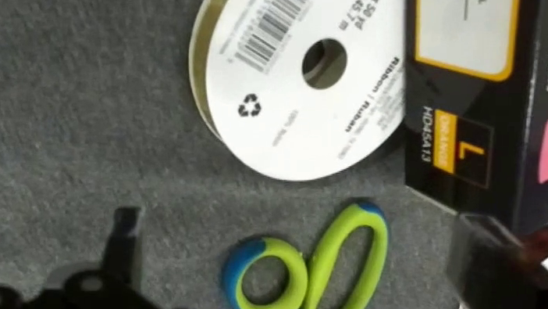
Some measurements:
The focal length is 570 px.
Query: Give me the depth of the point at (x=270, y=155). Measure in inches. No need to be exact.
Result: 9 inches
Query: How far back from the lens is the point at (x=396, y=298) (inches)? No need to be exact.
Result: 13 inches
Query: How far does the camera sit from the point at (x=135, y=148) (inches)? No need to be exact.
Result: 9 inches
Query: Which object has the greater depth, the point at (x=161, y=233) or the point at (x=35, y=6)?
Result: the point at (x=161, y=233)
